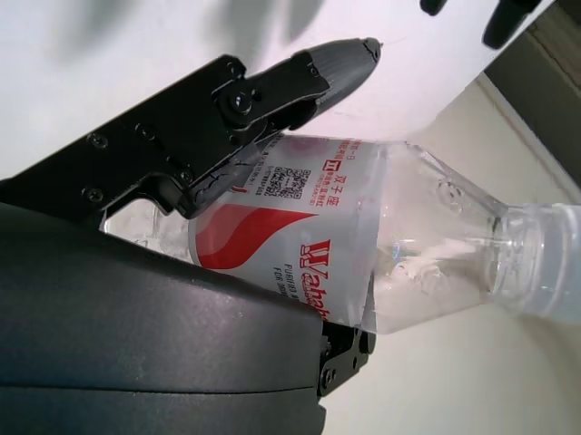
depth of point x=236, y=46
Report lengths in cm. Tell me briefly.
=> From where the picture was taken, point x=236, y=46 is about 29.2 centimeters away.
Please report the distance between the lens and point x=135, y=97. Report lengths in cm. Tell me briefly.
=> From where the picture was taken, point x=135, y=97 is about 28.0 centimeters away.
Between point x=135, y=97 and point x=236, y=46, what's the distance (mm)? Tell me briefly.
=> As the crow flies, point x=135, y=97 to point x=236, y=46 is 91 millimeters.
